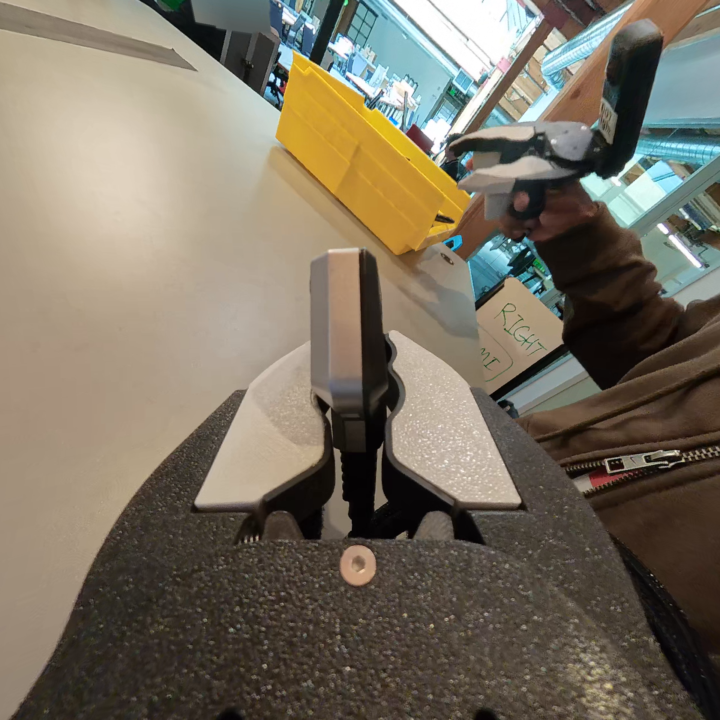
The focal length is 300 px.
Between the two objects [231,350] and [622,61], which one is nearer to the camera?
[231,350]

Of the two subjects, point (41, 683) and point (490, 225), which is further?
point (490, 225)

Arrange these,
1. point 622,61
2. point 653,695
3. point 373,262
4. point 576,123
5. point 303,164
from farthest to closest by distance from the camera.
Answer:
point 303,164 → point 576,123 → point 622,61 → point 373,262 → point 653,695

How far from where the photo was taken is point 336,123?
40.5 cm

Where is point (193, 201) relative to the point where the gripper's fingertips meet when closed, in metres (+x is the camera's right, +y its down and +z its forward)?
(-0.145, -0.128, 0.120)

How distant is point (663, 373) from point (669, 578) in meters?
0.16

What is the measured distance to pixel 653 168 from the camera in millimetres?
3709

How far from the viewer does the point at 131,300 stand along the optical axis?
176mm

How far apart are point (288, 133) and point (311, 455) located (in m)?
0.53

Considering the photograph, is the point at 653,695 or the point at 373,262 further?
the point at 373,262

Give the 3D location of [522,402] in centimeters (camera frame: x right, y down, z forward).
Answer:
(133.7, 35.4, 249.1)

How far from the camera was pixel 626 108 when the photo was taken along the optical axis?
10.92 inches

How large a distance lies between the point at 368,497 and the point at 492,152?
424 millimetres

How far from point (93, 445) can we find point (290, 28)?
22.525ft

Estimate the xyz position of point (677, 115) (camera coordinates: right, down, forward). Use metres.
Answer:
(2.856, -2.196, 2.715)

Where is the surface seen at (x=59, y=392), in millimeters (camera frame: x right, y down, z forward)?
(-130, 14, 131)

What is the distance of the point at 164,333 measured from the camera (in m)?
0.17

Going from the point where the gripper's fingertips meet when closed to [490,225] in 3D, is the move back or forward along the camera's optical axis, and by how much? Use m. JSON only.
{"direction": "forward", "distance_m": 1.487}

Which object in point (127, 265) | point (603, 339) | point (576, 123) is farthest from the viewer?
point (603, 339)

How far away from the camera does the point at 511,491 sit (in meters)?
0.07

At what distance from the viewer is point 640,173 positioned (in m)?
3.79

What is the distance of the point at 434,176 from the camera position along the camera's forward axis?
554mm

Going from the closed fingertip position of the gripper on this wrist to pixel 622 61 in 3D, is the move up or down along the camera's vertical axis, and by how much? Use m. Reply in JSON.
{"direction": "up", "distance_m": 0.242}

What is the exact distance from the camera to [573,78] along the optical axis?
4.344 ft

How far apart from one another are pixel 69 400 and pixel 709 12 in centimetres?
595.0

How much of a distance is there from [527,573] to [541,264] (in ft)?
16.80

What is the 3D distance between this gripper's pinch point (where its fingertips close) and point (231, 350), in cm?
9.5
